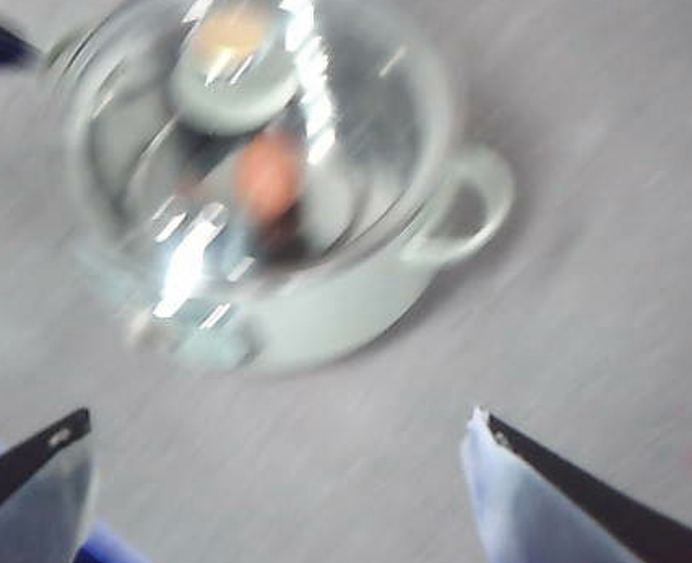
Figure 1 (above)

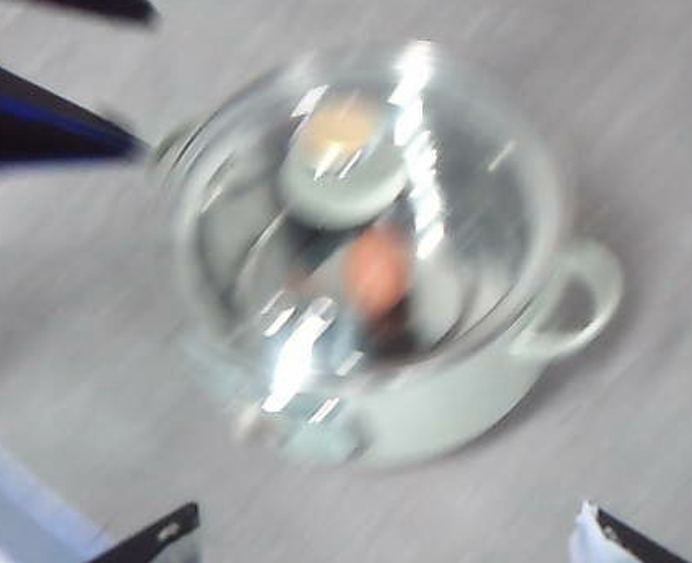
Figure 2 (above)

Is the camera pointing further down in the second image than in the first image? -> no
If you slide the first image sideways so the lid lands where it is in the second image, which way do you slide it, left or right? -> right
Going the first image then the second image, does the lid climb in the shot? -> no
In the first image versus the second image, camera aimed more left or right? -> right
